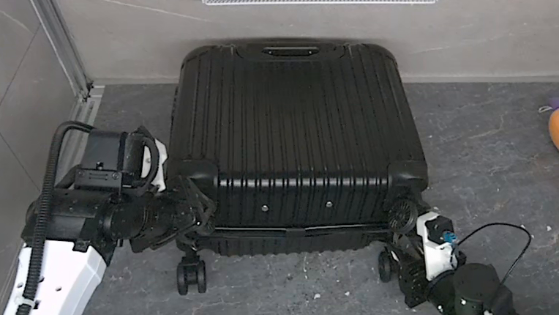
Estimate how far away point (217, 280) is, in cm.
93.3
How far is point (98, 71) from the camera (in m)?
1.251
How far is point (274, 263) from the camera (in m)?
0.949
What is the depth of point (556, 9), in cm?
112.3
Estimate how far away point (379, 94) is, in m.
0.904
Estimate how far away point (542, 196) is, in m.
1.043
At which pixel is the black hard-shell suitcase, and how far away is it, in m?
(291, 159), 0.786 m
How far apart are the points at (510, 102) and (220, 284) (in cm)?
74.3
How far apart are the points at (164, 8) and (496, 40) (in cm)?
72.0
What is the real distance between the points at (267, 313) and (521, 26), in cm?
79.1
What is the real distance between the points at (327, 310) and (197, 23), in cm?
65.1
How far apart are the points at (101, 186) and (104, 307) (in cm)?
43.5
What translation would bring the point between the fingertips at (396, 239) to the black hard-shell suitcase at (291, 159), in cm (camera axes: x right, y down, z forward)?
-16.9, -13.5, -8.6
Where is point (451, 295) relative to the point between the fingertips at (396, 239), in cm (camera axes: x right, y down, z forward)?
5.7, 5.4, -12.1
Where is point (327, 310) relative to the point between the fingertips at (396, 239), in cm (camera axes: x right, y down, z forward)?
-11.3, 12.5, 2.1
